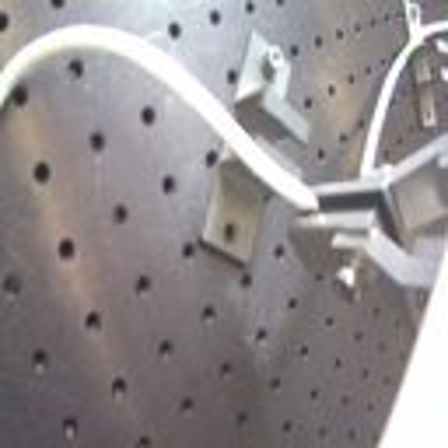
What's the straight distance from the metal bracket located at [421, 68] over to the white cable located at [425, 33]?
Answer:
26 millimeters
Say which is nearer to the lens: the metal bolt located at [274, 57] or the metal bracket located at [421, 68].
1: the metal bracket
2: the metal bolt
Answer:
2
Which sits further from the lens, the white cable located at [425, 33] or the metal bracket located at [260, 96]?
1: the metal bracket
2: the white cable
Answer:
2
